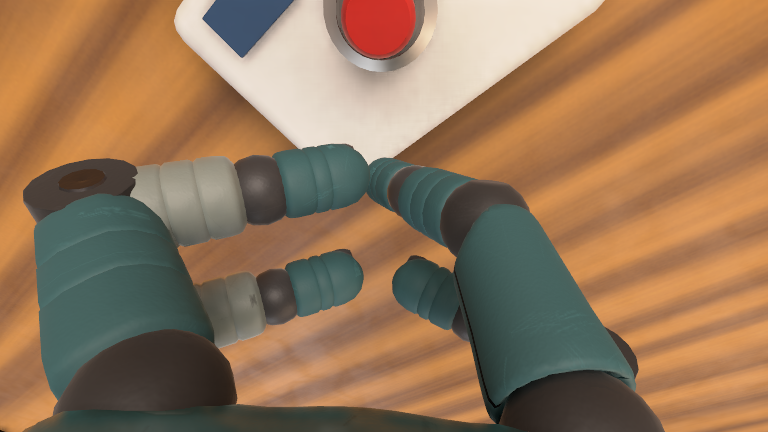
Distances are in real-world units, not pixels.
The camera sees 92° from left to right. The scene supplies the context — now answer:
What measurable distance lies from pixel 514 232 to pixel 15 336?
0.40m

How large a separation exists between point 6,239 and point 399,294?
0.27 m

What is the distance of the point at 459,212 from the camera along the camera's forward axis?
0.250ft

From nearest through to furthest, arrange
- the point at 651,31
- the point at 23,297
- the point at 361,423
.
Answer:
the point at 361,423 < the point at 651,31 < the point at 23,297

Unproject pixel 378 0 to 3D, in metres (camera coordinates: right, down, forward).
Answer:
(-0.002, -0.060, 0.105)

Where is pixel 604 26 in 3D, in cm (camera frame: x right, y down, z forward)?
(8.5, -7.3, 14.4)

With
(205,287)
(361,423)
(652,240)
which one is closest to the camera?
(361,423)

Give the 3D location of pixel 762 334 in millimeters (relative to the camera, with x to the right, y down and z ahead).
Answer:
(254, 79, 250)

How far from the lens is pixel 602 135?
17.1 cm

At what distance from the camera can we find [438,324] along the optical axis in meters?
0.11

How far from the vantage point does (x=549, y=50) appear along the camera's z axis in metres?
0.15

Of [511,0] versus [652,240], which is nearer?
[511,0]

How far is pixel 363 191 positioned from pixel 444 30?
6.6 centimetres

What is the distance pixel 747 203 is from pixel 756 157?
0.03 m

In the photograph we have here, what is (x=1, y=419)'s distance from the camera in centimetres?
39.7

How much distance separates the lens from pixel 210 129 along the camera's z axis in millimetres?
179

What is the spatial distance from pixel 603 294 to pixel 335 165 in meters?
0.22

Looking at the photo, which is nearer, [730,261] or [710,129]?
[710,129]

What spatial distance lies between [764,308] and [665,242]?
98 mm

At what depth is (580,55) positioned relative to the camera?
0.495 feet

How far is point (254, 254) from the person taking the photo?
229 millimetres

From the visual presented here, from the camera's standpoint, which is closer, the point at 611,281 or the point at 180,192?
the point at 180,192

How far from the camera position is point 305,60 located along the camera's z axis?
128 millimetres
